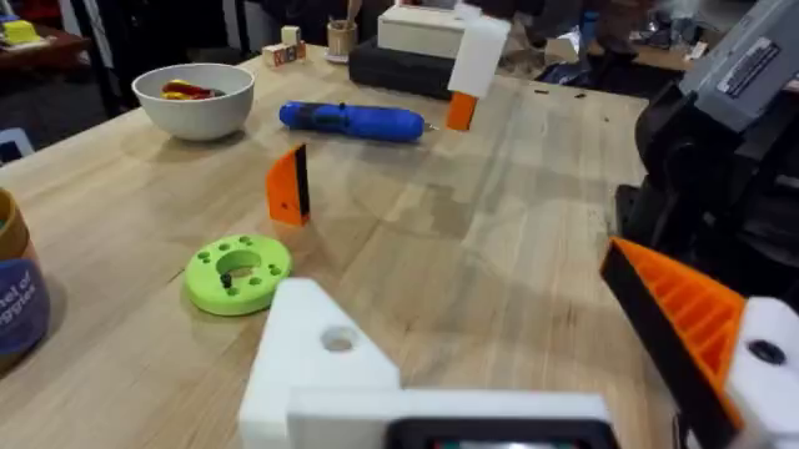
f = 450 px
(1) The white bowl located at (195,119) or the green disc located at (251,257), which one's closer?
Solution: That's the green disc.
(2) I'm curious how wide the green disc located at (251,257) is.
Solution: I'd estimate 8.5 cm.
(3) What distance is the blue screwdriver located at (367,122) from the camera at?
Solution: Maybe 62.9 cm.
